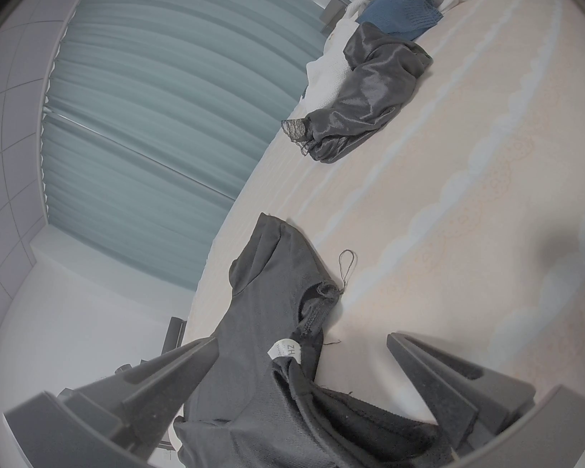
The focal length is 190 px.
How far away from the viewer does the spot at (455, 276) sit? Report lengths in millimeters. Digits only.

71

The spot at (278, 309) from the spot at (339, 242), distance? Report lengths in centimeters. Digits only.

9.7

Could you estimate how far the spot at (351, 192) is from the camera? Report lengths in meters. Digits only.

0.179

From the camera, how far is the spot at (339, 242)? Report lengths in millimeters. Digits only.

163

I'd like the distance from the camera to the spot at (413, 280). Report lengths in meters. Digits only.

0.091

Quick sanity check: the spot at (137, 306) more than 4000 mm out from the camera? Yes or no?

no

